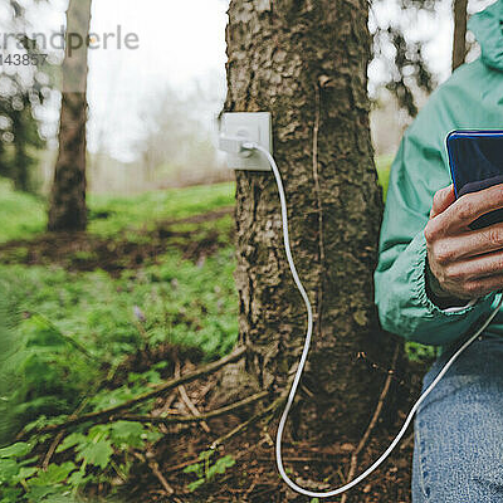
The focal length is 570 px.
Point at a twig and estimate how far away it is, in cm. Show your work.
Pixel: (147, 395)
Edges: (37, 433), (245, 350)
Span in pixels = √((245 − 37)² + (433 − 350)²) = 224 px
Actual span ≈ 28.3 cm
Distance from the camera = focal length × actual span / span in pixels = 570 × 28.3 / 224 = 72.0 cm
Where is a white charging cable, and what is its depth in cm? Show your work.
Pixel: (307, 348)
Edges: (259, 145), (375, 469)
Span in pixels = √((375 − 259)² + (469 − 145)²) = 344 px
Actual span ≈ 40.7 cm
Distance from the camera = focal length × actual span / span in pixels = 570 × 40.7 / 344 = 67.4 cm
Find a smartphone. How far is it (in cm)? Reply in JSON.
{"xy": [498, 169], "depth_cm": 45.0}
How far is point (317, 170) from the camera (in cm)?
68.5
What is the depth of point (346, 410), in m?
0.722
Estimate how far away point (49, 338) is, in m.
0.900
